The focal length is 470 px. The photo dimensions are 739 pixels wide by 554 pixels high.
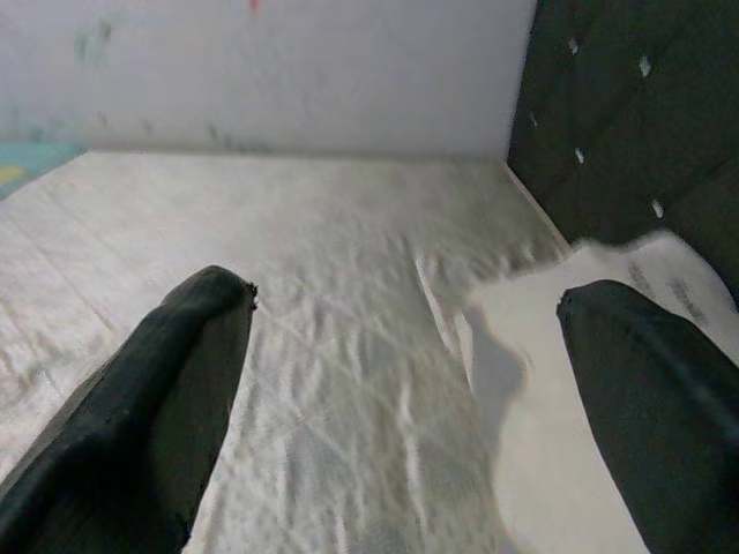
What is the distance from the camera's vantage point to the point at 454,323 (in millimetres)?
741

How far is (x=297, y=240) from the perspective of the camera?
36.59 inches

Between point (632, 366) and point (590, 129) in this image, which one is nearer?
point (632, 366)

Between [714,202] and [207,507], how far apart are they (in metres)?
0.681

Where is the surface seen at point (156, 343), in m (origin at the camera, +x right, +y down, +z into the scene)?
(-0.031, 0.010, 0.068)

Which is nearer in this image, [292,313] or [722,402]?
[722,402]

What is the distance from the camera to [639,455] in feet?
0.252

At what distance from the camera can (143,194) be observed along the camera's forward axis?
108.3 centimetres

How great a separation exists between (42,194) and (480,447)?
3.577 ft

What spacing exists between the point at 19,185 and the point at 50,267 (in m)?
0.421

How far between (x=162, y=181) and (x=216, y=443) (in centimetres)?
118.9

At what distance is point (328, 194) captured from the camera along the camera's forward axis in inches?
43.53

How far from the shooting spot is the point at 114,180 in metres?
1.141

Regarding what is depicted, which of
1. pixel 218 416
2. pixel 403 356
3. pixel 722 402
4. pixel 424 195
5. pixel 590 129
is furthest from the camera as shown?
pixel 424 195

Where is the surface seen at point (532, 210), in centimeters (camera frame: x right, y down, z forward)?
(36.2, -14.2, 105.4)

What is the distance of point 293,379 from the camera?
62.9 centimetres

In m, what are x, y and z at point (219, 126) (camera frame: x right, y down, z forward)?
(-0.419, -0.409, 1.299)

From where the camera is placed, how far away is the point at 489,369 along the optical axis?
0.545 metres

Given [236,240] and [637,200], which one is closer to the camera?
[637,200]

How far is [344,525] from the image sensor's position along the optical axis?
0.469 metres

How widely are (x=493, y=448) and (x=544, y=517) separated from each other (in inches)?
3.86

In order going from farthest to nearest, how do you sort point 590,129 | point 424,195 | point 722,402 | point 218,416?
point 424,195 → point 590,129 → point 218,416 → point 722,402

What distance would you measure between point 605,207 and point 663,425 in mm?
830
